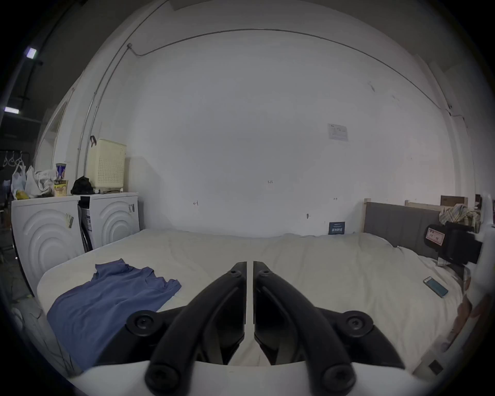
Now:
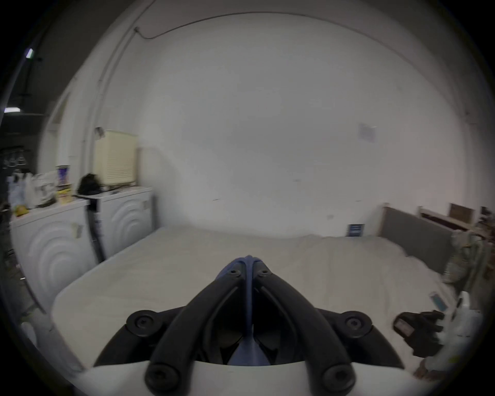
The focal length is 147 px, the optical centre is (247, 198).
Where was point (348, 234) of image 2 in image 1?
[329, 232]
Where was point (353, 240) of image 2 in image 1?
[335, 237]
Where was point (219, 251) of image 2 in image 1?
[194, 247]
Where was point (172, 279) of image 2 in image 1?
[145, 265]
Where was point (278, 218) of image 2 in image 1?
[254, 219]
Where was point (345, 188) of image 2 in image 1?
[320, 186]
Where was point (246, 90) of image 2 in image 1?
[222, 102]
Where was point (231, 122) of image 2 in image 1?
[209, 132]
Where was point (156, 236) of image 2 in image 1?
[139, 235]
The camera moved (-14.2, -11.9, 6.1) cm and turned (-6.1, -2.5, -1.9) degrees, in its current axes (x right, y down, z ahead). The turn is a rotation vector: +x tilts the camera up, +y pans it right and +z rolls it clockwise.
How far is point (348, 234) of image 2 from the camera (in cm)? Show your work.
In image 1: (329, 232)
Lens distortion: too large to triangulate
Depth by eye: about 111.5 cm
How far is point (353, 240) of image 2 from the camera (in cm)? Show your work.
In image 1: (335, 237)
Lens distortion: too large to triangulate
Depth by eye: about 101.4 cm
